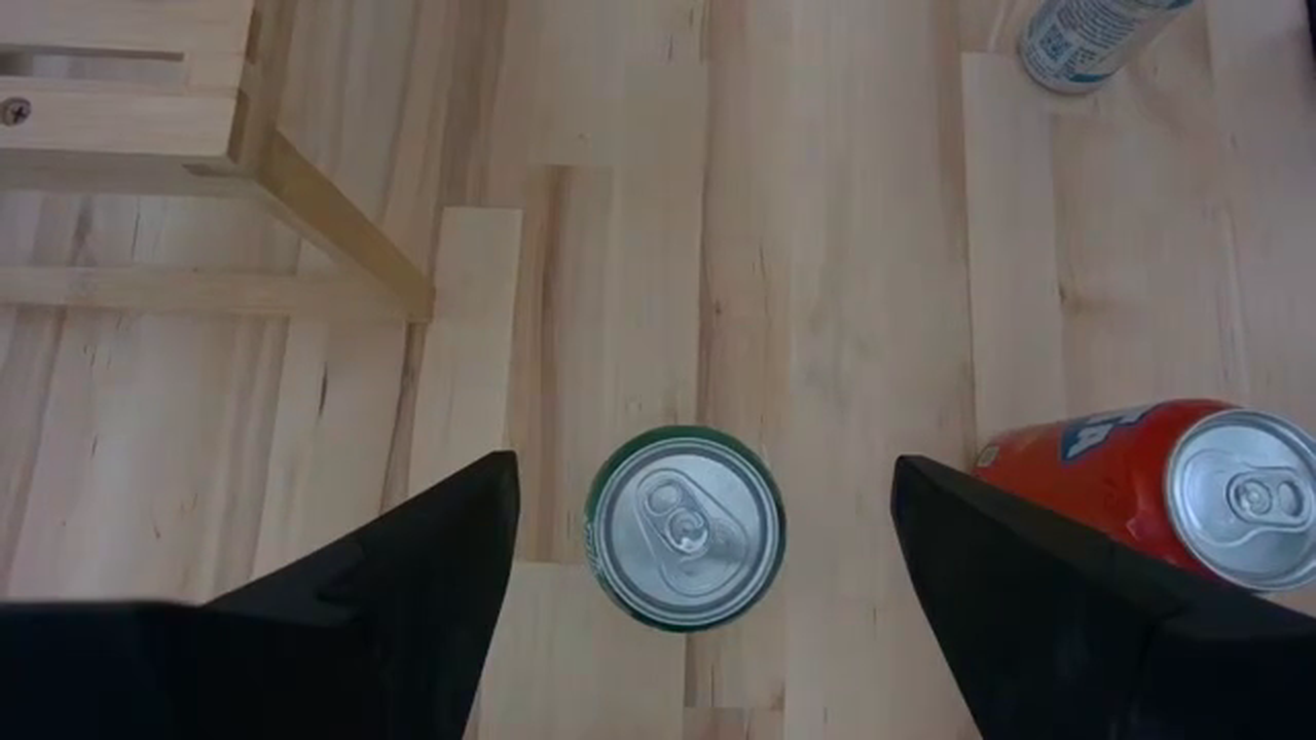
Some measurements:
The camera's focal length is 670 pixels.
In the camera view, does sliding the red can at column 1181, row 473 away from the green Sprite can at column 683, row 510 mean moving it right or left?
Right
Suppose the red can at column 1181, row 473 gets packed so it sits right over the green Sprite can at column 683, row 510. In the photo, does the red can at column 1181, row 473 move right or left?
Left
